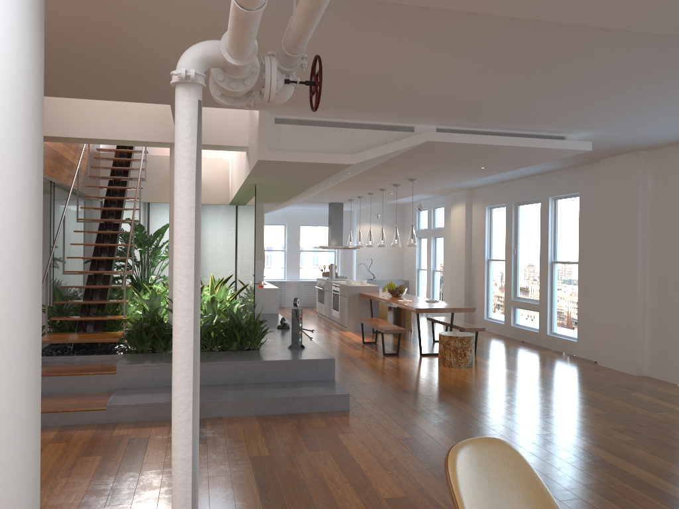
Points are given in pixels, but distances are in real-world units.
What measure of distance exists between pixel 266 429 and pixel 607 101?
3.86 metres

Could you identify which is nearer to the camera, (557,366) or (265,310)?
(557,366)

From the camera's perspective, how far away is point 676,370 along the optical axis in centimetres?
664

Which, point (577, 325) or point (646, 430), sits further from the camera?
point (577, 325)

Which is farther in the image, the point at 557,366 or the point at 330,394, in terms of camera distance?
the point at 557,366

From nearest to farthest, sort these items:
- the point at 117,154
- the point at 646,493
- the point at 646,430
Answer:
the point at 646,493 < the point at 646,430 < the point at 117,154

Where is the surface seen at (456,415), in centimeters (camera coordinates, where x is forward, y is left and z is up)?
(527, -105, -144)

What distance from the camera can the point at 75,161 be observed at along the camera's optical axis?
8.05 m

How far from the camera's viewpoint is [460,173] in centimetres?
796

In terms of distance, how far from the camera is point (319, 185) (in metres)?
7.79

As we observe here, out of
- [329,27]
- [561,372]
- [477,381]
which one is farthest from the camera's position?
[561,372]

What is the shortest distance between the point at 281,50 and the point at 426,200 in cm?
1147

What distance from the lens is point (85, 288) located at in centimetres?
700

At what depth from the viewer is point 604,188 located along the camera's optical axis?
7.66m

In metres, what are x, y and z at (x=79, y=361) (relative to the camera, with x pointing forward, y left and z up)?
(5.92, 2.61, -1.08)

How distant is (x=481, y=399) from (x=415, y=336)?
14.3ft

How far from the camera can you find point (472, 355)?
750 cm

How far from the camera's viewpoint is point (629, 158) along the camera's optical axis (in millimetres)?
7216

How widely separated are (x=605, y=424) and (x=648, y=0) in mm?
3611

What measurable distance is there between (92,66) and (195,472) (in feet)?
9.67

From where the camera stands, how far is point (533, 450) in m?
4.35

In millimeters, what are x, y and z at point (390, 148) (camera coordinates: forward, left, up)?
(5546, -478, 1004)

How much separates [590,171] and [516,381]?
3.31 m
